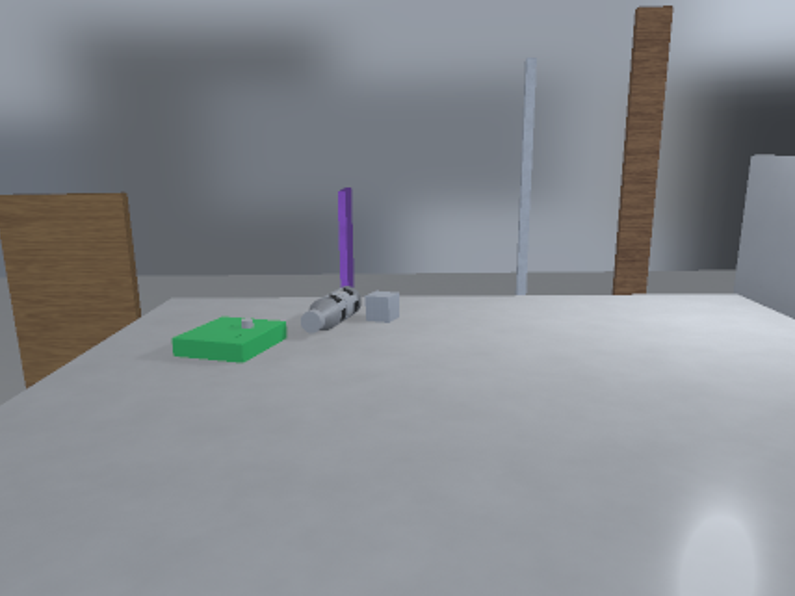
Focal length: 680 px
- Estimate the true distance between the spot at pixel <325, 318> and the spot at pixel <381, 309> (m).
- Around 0.104 metres
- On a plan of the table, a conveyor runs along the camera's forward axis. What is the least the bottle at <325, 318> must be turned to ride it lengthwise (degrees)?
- Around 17 deg
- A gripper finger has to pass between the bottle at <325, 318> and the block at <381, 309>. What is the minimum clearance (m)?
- Around 0.016 metres
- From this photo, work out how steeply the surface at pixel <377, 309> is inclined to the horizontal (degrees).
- Around 90 deg
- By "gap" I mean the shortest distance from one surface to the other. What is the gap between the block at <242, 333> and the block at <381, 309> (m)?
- Around 0.139 metres
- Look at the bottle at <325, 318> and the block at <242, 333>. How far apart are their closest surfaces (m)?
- Around 0.019 metres
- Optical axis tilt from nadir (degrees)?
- Around 78 deg
